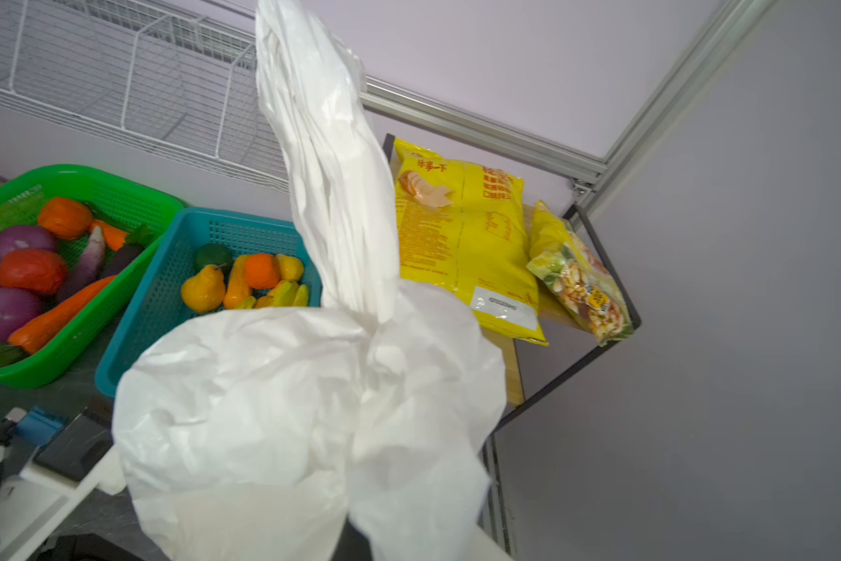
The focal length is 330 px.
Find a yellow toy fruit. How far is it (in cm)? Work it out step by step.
Position in the image: (203, 289)
Endpoints: (186, 304), (222, 278)
Span in the image = √((222 - 186)² + (304 - 278)²) = 44 px
Physical span ≈ 7.4 cm
Depth = focal length · physical span / span in the image = 330 · 7.4 / 44 = 55.5 cm
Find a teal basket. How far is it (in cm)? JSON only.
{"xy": [249, 234], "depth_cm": 65.5}
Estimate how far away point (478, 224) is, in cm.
32.1
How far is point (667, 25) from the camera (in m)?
0.417
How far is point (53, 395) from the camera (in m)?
0.457
